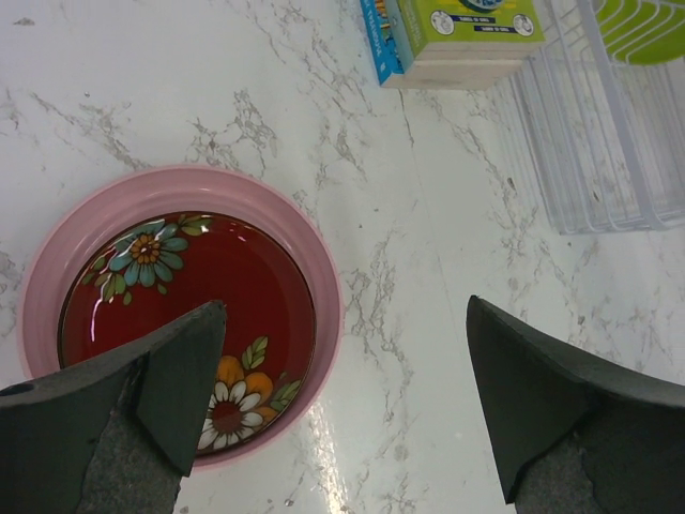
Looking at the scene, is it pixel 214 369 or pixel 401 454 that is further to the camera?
pixel 401 454

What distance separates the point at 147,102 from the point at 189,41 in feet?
0.215

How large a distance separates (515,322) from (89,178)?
0.292m

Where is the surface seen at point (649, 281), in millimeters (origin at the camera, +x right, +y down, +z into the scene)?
(359, 27, 495)

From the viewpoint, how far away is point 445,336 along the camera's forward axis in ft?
1.224

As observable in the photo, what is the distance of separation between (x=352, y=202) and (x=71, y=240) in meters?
0.208

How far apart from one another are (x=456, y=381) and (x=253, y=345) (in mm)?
184

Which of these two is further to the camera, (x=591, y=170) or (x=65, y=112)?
(x=591, y=170)

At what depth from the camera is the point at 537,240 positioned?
1.436 feet

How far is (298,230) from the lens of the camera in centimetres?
31.5

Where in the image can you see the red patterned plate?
(182, 311)

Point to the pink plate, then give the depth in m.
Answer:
[320, 267], 0.317 m

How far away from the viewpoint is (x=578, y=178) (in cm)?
47.9

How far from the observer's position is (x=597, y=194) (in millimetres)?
490

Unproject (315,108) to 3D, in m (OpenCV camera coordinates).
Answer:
(-0.029, -0.131, 0.365)

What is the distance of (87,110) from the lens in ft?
0.967

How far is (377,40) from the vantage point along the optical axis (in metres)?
0.387

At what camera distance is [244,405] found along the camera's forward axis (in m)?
0.285

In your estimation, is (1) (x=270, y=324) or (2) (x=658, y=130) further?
(2) (x=658, y=130)
